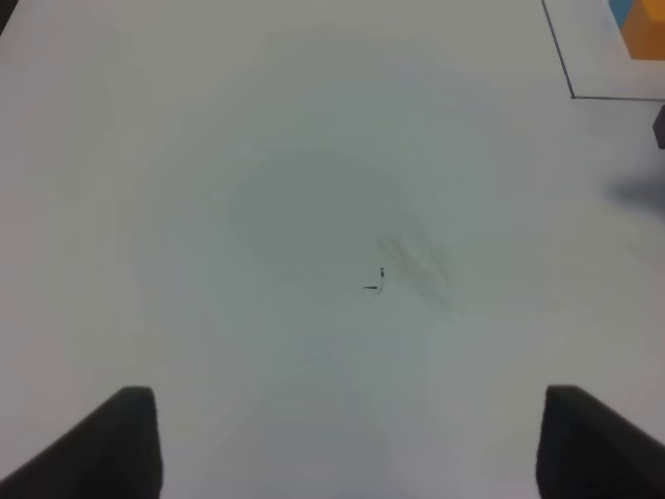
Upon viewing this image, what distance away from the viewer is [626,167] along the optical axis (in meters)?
0.463

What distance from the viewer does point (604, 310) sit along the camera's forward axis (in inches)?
15.64

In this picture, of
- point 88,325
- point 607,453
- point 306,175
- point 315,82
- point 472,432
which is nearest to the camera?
point 607,453

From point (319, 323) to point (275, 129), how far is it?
166 millimetres

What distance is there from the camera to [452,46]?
1.750 feet

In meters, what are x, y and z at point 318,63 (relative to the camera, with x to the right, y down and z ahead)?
(-0.011, -0.149, 0.518)

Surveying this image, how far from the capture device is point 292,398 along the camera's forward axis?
361 mm

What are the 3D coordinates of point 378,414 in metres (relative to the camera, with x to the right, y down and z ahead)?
(0.027, 0.095, 0.357)

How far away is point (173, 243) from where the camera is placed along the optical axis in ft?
1.372

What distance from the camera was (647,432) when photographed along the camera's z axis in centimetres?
35.6

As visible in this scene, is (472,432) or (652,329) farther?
(652,329)

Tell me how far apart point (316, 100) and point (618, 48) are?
264 millimetres

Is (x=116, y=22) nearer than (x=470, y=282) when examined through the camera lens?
No

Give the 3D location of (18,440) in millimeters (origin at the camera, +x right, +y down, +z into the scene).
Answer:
(-169, 105, 345)

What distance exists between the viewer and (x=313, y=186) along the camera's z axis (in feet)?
1.468

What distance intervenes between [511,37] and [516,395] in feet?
1.049

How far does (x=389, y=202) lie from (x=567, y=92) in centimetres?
18.5

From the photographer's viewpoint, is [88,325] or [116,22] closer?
[88,325]

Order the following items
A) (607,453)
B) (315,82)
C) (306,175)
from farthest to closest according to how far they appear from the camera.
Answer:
(315,82)
(306,175)
(607,453)

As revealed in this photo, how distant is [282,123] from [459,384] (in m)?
0.235

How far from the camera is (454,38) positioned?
53.9cm

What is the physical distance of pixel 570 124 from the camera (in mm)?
486

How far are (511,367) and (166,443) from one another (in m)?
0.201
